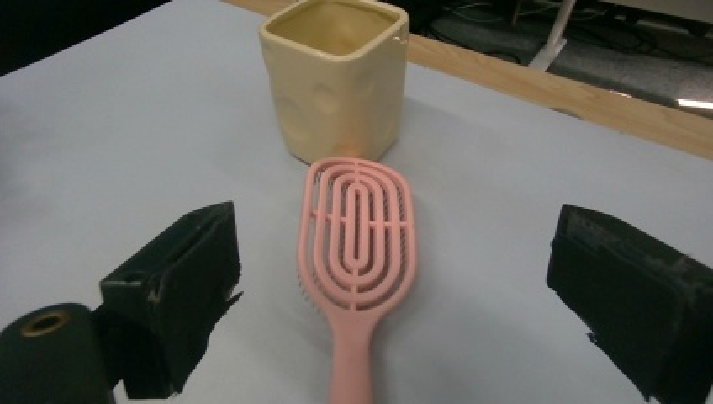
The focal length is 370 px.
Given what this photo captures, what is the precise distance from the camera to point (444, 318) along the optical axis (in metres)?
0.23

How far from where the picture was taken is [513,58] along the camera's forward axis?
61.62 inches

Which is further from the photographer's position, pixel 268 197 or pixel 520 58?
pixel 520 58

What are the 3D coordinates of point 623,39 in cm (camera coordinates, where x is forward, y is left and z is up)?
(161.9, -119.2, 72.2)

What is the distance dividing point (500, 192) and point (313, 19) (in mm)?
196

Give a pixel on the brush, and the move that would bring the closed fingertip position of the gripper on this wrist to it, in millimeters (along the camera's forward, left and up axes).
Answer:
(357, 219), offset (124, 8, -5)

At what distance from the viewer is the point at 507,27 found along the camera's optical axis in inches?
68.04

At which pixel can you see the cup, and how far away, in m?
[337,79], 0.223 m

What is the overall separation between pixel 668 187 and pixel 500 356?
0.20 metres

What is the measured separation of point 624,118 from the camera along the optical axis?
0.37 m

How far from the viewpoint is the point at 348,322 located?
0.20 meters

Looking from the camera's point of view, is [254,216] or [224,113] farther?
[224,113]

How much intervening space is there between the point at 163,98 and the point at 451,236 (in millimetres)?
322

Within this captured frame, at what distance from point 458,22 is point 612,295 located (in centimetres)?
198.2

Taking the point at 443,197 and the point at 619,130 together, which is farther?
the point at 619,130

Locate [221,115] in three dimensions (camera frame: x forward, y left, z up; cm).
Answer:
(36.0, 13.3, 8.5)

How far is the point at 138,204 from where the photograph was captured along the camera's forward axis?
29.1 centimetres

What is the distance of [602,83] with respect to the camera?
1430 mm

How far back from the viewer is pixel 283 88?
0.25 metres
